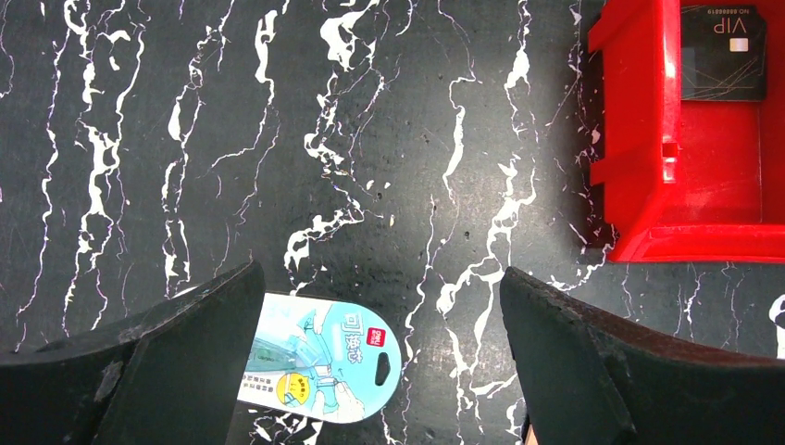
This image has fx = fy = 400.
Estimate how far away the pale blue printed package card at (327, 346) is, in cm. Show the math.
Actual span ≈ 7.8 cm
Edge pixels: (312, 416), (338, 302)
Span in the image = √((338 - 312)² + (416 - 302)²) = 117 px
Depth = focal length · actual span / span in the image = 400 · 7.8 / 117 = 26.7 cm
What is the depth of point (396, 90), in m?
0.27
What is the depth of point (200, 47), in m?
0.28
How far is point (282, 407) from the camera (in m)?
0.27
